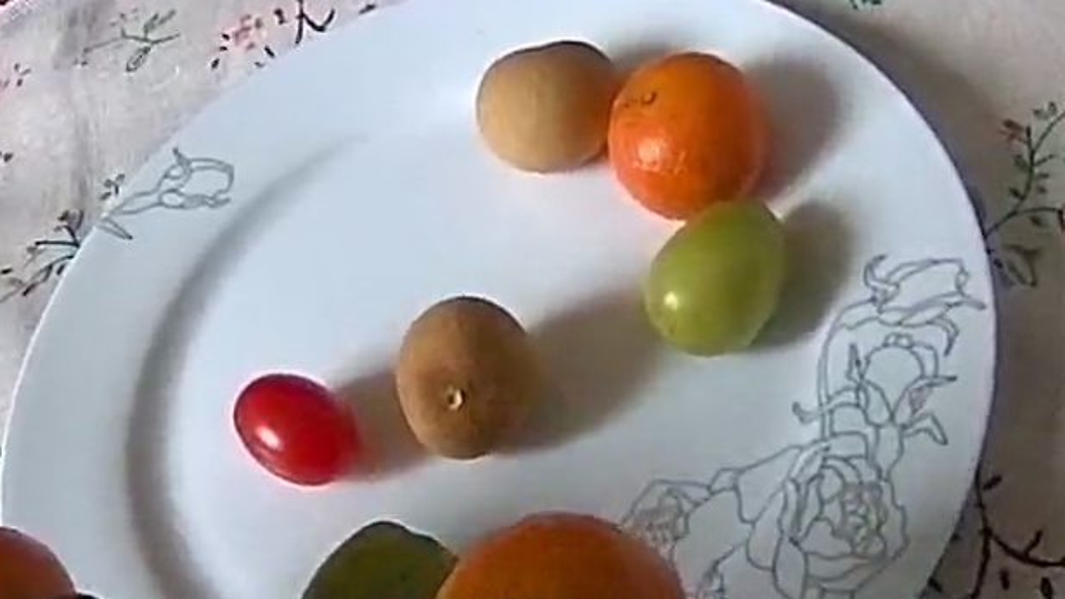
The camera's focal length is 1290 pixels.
(1) On the horizontal interval spanning the centers of the green grape at (716,279) and the red cherry tomato at (300,430), which end, right or left, is the red cherry tomato at (300,430) at?
Solution: left
(2) With the origin at the green grape at (716,279) and x increasing to the left in the image, is the red cherry tomato at (300,430)'s x coordinate positive or negative?
Solution: positive
(3) Between the white plate at (153,383) and the image centre, which has the larger pixel x-coordinate, the centre or the object?
Solution: the centre
(4) To get the white plate at (153,383) out of the picture by the longest sideways route, do I slide it left or right?
Solution: right
